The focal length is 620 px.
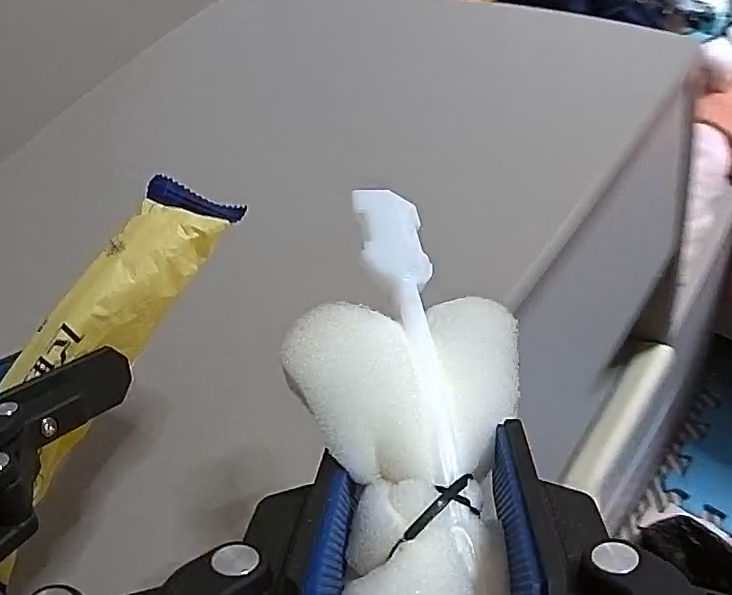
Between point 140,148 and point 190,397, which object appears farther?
point 140,148

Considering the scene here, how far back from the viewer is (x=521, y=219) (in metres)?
0.26

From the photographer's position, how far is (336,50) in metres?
0.42

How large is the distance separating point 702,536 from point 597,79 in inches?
21.48

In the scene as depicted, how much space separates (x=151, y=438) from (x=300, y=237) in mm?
118

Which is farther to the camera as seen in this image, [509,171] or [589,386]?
[589,386]

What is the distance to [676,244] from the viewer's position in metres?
0.44

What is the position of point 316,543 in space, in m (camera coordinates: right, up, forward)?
(-0.008, -0.035, 0.083)

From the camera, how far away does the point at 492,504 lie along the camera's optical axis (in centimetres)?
10.8

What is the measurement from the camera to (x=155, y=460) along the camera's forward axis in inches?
9.30

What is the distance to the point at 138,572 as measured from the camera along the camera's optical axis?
205 millimetres

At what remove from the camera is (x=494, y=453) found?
11.0cm

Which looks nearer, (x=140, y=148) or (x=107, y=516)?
(x=107, y=516)

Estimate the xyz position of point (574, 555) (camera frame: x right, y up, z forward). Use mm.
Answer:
(29, -36, 77)

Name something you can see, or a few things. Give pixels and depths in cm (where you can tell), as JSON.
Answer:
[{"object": "black bag", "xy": [685, 567]}, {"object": "white plastic stick", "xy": [395, 242], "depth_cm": 13.9}]

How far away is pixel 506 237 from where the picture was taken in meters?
0.26

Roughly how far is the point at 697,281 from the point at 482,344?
565 millimetres

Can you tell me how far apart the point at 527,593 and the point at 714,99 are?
0.80 metres
